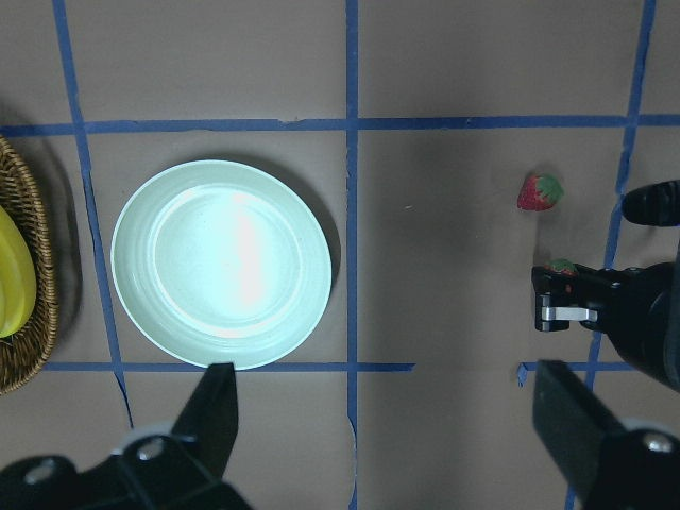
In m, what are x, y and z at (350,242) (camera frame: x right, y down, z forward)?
(0.001, -0.009, 0.455)

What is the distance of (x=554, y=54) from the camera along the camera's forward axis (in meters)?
0.404

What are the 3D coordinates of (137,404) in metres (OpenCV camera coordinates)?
(-0.217, 0.156, 0.511)

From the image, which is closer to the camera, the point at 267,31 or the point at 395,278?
the point at 267,31

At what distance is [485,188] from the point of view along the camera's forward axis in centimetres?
43.8

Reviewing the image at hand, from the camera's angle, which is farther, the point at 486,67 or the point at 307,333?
the point at 307,333

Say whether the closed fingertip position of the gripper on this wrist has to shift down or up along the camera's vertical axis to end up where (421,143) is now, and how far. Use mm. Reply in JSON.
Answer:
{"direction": "up", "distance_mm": 132}

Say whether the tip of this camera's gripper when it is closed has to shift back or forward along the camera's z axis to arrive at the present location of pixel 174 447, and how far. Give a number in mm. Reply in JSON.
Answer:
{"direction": "back", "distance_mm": 58}

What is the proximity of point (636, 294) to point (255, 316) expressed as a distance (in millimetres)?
315

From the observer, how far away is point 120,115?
42.4 cm

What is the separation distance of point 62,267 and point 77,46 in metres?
0.198

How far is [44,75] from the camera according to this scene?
0.415m

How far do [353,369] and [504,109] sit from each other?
0.278 metres

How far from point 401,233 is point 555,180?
0.137 m

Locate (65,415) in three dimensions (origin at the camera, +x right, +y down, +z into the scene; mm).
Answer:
(-295, 170, 517)

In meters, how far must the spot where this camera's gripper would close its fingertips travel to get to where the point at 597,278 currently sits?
0.249

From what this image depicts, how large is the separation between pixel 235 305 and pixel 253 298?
1.9 centimetres

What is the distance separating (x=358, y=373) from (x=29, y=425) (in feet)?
1.157

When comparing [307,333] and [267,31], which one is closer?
[267,31]

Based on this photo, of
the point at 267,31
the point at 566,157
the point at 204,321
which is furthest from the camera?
the point at 204,321

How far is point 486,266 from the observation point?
0.460m

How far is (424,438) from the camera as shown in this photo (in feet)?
1.704

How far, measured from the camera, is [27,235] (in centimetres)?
43.8

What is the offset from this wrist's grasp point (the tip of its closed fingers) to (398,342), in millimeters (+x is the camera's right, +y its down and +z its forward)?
(38, 49, 326)

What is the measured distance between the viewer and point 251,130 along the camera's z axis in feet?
1.396

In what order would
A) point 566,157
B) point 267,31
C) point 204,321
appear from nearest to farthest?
point 267,31 → point 566,157 → point 204,321

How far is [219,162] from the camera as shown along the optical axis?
1.358 feet
